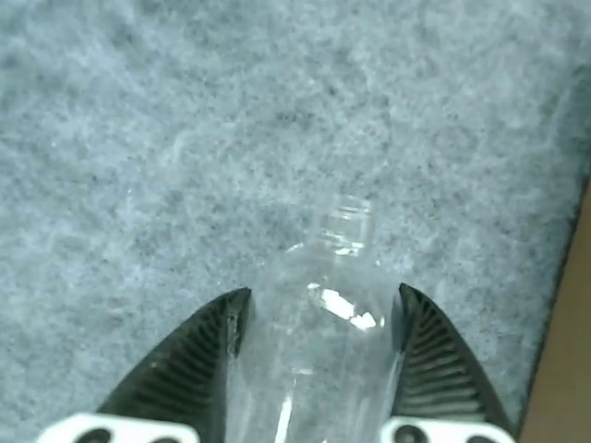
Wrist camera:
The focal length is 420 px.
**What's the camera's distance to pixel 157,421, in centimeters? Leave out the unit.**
7.4

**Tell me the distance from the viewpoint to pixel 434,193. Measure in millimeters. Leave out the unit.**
127

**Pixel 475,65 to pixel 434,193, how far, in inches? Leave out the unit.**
1.5

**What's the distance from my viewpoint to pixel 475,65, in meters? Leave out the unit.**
0.123

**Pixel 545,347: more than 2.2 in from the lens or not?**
Yes.

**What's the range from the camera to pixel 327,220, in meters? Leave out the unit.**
0.126

